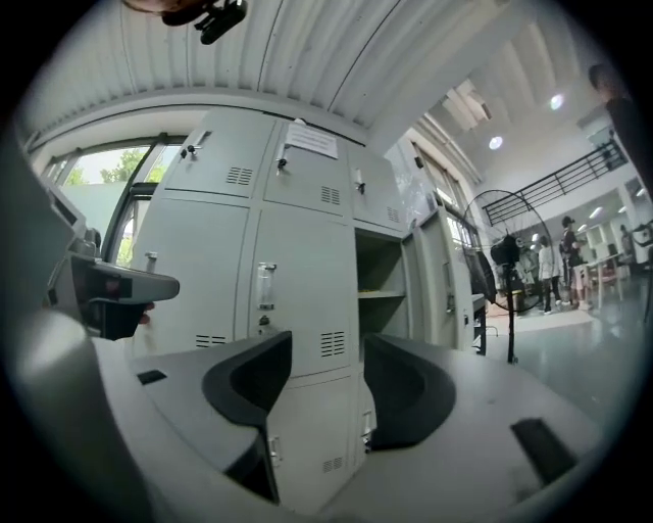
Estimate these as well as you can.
What's the z-distance of the open door at 441,281 from the camera in mm? Approximately 375 millimetres.
What's the z-distance of the surface at 212,292 from the camera in mm? Approximately 289 millimetres.
What's the z-distance of the surface at 345,377 from the camera in mm? Approximately 358 millimetres.
What's the z-distance of the surface at 390,123 from the camera in mm? Approximately 1126 millimetres.
